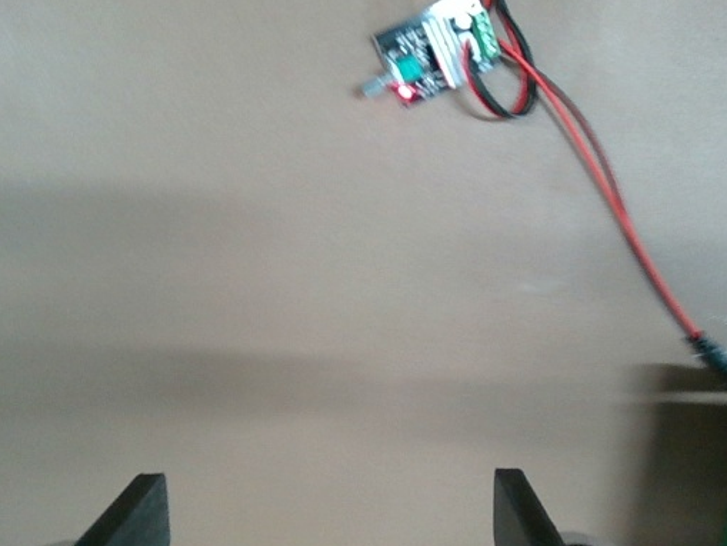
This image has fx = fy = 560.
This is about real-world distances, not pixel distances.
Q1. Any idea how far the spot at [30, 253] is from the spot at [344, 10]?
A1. 18.3 centimeters.

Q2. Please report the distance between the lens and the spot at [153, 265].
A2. 26.4 centimeters.

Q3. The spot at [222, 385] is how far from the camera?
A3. 27.9 centimeters.

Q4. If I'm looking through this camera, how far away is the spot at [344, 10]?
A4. 24.9 centimeters.

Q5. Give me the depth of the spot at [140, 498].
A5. 13.4 centimeters.

